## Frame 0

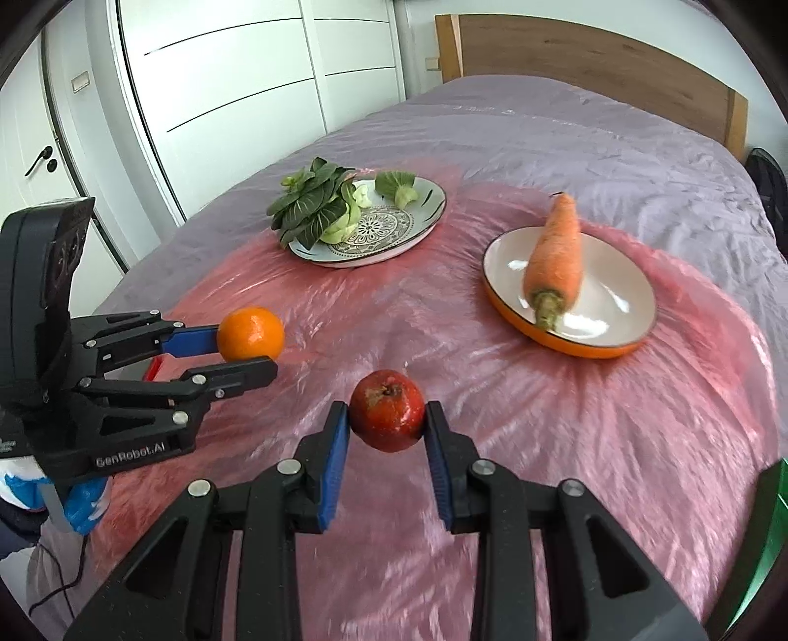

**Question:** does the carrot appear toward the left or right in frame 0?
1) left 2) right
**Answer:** 2) right

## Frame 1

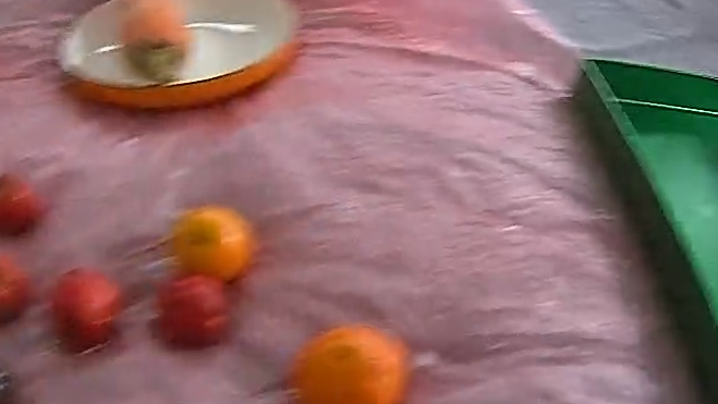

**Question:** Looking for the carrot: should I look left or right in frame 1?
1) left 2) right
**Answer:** 1) left

